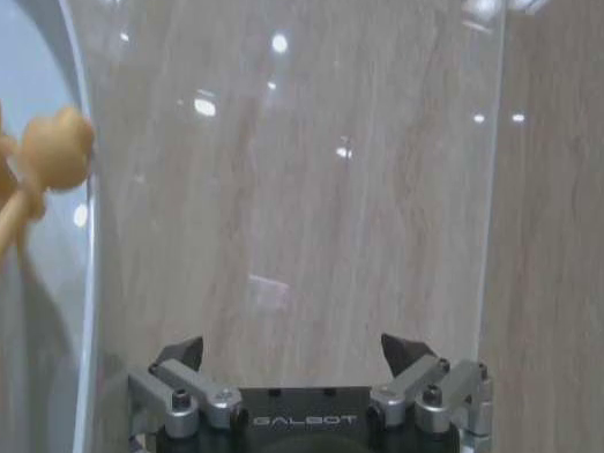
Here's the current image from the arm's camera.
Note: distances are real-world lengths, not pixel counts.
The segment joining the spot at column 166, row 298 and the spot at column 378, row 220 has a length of 12.2 inches.
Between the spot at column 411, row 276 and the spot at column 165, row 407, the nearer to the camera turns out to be the spot at column 165, row 407.
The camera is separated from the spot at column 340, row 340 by 20.3 inches.
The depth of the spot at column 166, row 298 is 18.9 inches.
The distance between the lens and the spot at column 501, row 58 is 24.4 inches.
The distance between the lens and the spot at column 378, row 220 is 21.8 inches.
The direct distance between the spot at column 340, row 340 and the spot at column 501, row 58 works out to 17.0 inches.
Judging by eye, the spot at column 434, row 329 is 21.0 inches from the camera.
